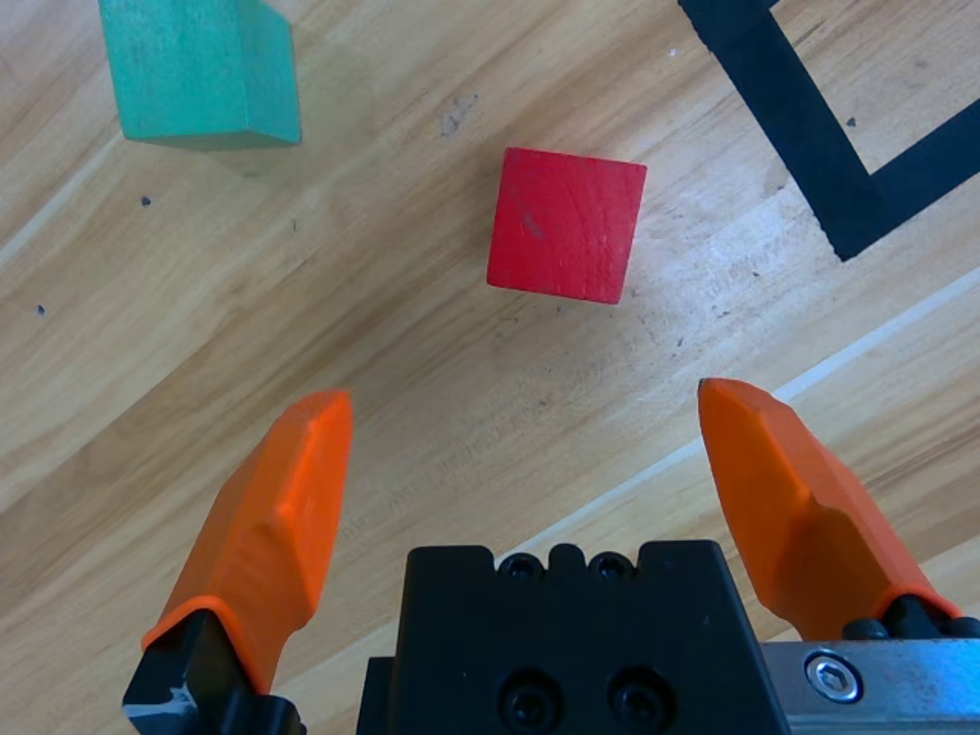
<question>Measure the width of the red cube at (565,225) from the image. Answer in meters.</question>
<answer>Around 0.040 m</answer>
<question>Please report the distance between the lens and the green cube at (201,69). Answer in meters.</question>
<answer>Around 0.171 m</answer>
